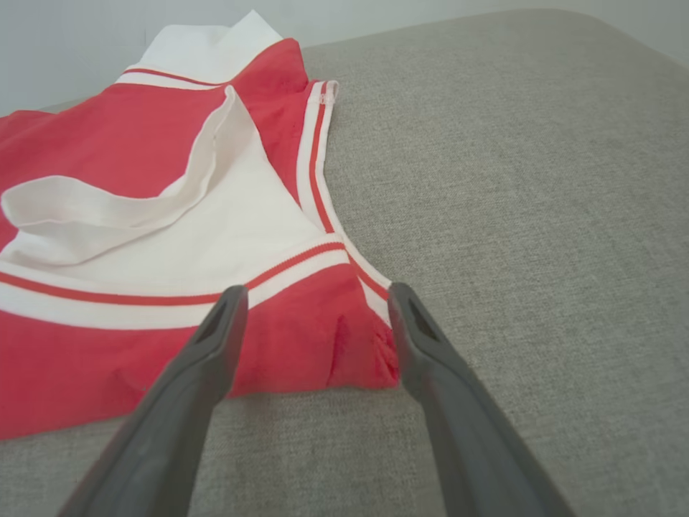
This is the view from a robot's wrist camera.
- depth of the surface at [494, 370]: 117 mm
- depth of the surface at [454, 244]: 150 mm
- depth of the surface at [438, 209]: 164 mm
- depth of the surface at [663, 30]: 502 mm
